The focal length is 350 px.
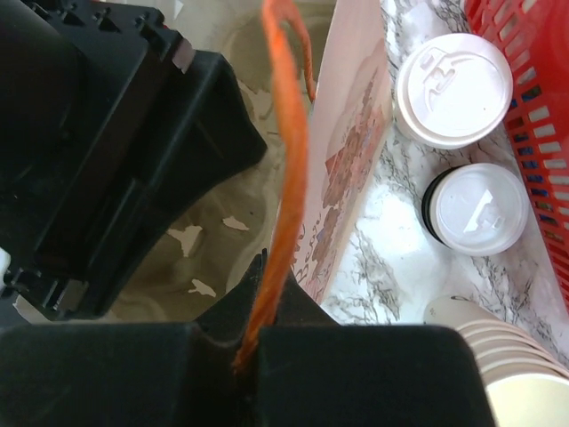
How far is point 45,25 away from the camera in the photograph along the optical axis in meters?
0.10

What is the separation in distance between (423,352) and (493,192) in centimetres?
37.8

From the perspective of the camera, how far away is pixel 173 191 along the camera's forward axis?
0.470 ft

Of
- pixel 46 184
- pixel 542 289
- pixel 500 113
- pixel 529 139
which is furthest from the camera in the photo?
pixel 542 289

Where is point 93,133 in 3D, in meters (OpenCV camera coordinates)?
(-0.053, -0.022, 0.094)

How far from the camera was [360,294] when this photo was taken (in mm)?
422

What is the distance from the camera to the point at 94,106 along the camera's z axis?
0.318ft

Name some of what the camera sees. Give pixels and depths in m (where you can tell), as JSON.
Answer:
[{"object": "takeout coffee", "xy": [453, 89], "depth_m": 0.275}, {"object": "brown paper bag", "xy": [351, 151]}, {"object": "white lid", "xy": [476, 209], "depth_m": 0.355}]

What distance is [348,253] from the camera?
1.377 feet

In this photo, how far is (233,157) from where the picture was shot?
0.566 feet

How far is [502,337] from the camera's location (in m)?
0.27

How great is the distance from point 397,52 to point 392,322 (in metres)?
0.31

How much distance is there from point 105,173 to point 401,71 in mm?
257

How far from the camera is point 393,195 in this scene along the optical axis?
1.328 ft

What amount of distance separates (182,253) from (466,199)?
0.931 ft

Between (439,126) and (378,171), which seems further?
(378,171)

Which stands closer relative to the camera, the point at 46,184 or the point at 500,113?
the point at 46,184

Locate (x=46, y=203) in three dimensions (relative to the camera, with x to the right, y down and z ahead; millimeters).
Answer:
(-65, -3, 93)
